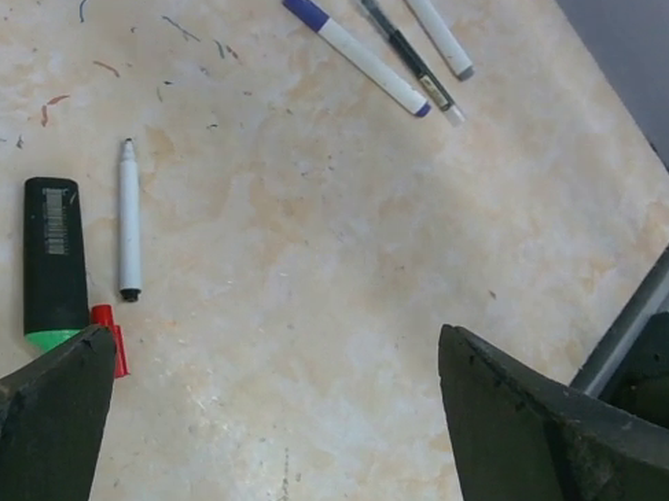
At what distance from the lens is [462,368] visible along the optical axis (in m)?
0.129

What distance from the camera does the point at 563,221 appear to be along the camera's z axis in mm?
478

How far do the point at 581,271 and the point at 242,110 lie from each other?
0.289 metres

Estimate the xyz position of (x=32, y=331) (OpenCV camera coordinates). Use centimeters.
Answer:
(-12.7, 3.4, 23.7)

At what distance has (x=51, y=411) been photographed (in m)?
0.100

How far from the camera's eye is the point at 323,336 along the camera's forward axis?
33.1 cm

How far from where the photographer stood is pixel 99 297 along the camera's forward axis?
0.270 m

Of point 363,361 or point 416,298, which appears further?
point 416,298

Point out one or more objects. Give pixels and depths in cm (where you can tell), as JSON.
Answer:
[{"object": "red cap", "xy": [121, 360]}, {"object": "black marker", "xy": [55, 262], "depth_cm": 25.0}, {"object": "thin white pen", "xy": [128, 220], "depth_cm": 28.1}]

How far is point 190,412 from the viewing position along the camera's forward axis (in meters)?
0.277

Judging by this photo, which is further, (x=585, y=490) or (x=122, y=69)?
(x=122, y=69)

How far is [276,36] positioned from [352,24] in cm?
6.7

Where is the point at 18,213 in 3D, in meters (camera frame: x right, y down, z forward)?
(-0.146, -0.017, 0.261)

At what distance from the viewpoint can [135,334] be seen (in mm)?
274

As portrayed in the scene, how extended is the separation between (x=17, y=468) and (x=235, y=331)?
0.217 metres

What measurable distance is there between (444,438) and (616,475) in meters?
0.295

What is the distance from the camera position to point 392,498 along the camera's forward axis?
1.063ft

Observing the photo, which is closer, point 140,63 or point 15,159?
point 15,159
